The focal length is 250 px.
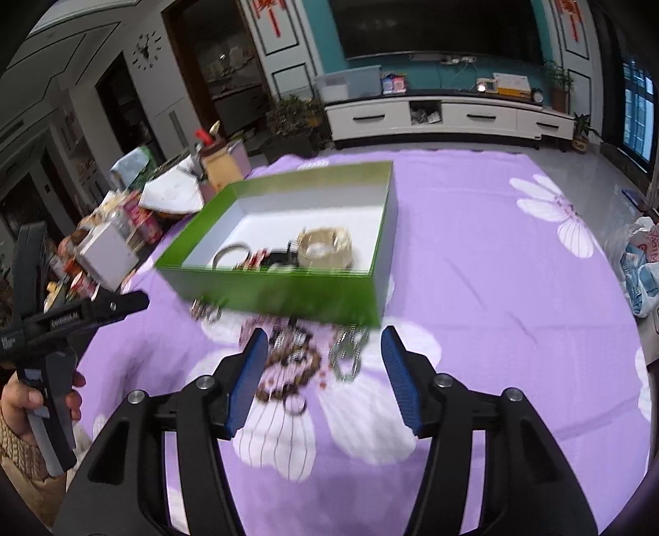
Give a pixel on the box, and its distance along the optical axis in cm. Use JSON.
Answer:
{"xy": [288, 293], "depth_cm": 22.0}

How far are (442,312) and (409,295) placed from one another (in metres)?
0.04

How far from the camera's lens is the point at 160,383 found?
0.23 metres

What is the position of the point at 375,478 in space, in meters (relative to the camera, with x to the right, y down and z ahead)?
(0.035, 0.150, 0.132)

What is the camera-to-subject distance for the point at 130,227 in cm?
53.9

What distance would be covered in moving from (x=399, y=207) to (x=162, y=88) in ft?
10.19

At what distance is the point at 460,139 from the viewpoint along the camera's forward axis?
4.973 ft

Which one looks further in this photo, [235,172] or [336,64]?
[336,64]

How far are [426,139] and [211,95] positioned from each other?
233.4 centimetres

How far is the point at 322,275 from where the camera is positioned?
18.8cm

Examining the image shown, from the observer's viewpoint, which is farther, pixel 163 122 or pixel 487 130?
pixel 163 122

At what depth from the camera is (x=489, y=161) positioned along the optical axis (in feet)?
1.33

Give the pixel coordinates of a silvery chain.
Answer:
[347,351]

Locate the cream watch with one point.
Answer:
(324, 247)

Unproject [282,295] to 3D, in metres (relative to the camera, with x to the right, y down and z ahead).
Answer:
(-0.039, 0.025, 0.225)

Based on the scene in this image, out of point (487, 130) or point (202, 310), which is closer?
point (202, 310)

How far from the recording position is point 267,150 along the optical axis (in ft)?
5.84

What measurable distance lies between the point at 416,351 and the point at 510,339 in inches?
3.58

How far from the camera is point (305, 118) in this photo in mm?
1814

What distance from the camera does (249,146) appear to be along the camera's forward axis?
2.87 meters
